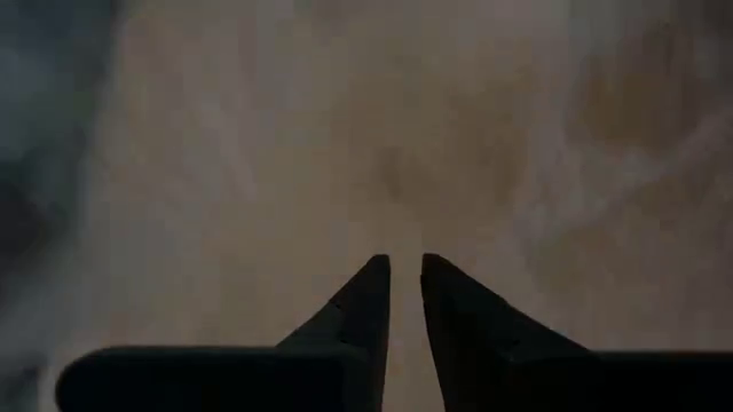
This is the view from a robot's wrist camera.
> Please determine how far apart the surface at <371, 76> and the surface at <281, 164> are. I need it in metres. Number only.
0.089
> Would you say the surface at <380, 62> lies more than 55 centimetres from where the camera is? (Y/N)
N
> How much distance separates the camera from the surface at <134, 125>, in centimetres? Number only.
27.8
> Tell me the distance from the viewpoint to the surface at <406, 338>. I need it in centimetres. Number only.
16.3
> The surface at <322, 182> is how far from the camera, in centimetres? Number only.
21.7
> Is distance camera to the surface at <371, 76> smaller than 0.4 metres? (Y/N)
Y
